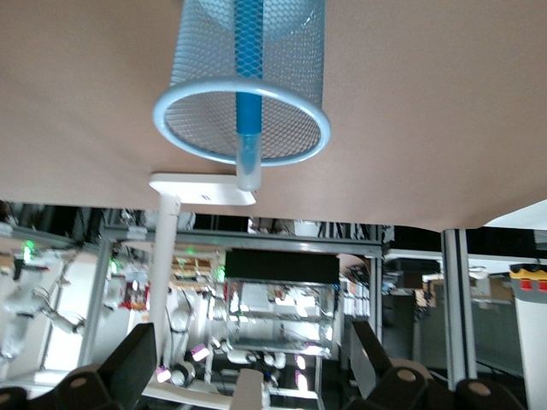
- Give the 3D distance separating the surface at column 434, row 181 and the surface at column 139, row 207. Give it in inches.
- That's roughly 24.7in.
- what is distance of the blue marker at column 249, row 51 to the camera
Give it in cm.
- It's about 13.3cm away.
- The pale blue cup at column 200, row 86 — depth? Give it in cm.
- 12.8cm, roughly.
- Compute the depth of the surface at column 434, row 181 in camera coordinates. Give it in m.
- It's about 0.476m away.
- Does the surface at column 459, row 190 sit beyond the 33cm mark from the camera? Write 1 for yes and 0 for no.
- 1
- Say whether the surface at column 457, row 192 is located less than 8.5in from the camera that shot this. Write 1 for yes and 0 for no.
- 0
